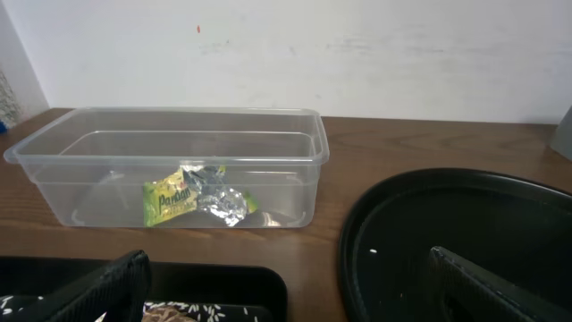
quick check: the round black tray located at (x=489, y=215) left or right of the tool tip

Right

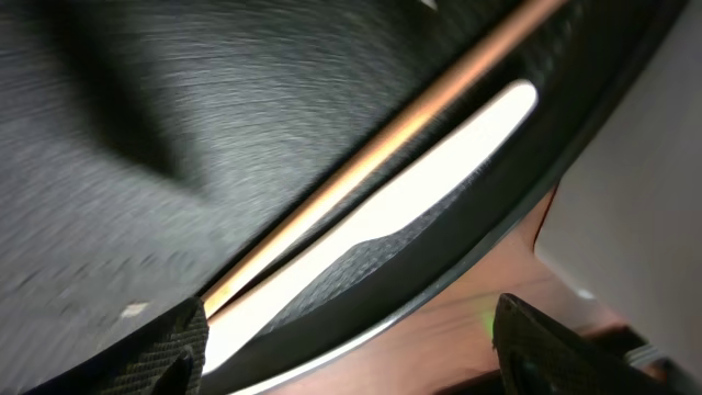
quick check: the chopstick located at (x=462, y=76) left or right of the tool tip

Right

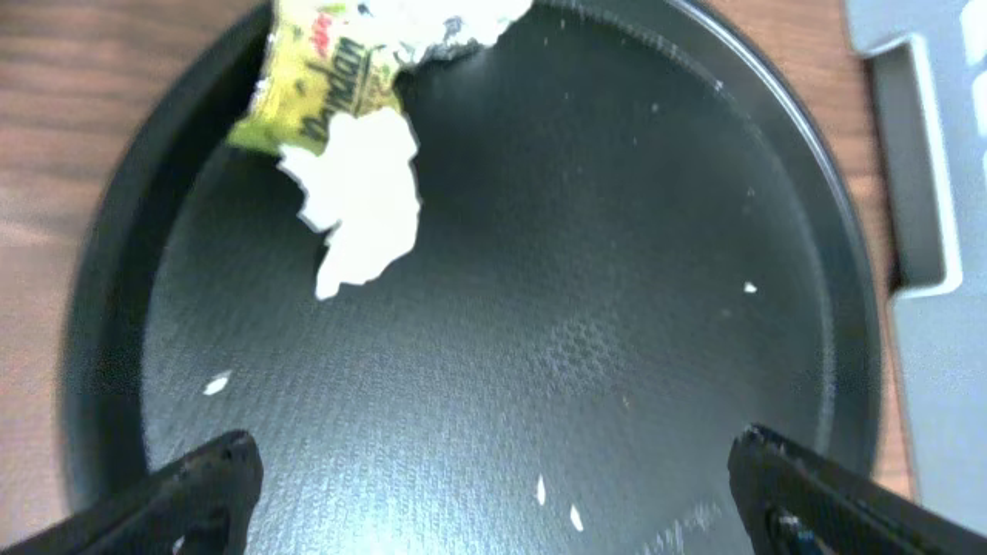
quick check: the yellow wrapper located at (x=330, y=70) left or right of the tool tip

Left

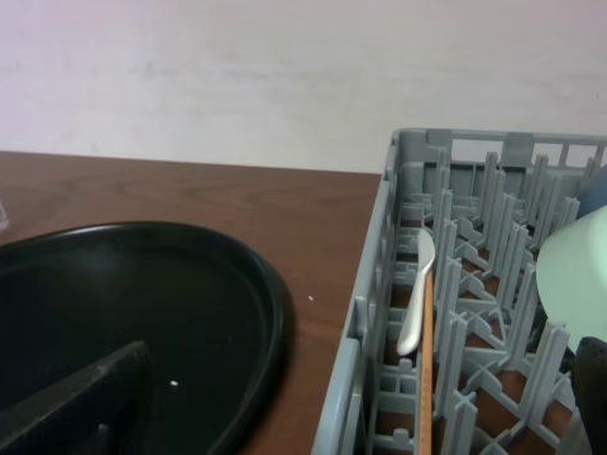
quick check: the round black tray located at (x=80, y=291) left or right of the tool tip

Left

